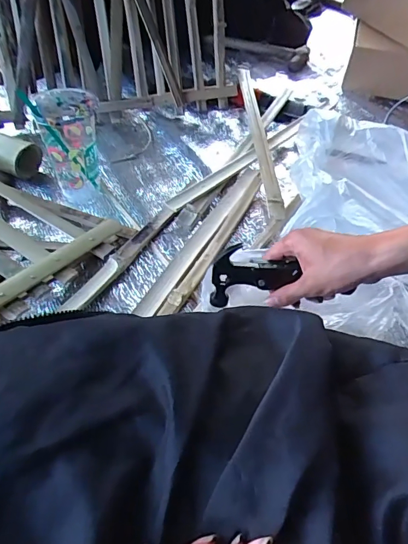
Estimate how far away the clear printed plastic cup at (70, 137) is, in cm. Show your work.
Opposite edges: (62, 89), (63, 192)
Physical span ≈ 14.9 cm
Span in pixels = √((63 − 62)² + (192 − 89)²) = 103 px
Focal length ≈ 430 px
Distance = focal length × physical span ÷ span in pixels = 430 × 14.9 ÷ 103 = 62.2 cm
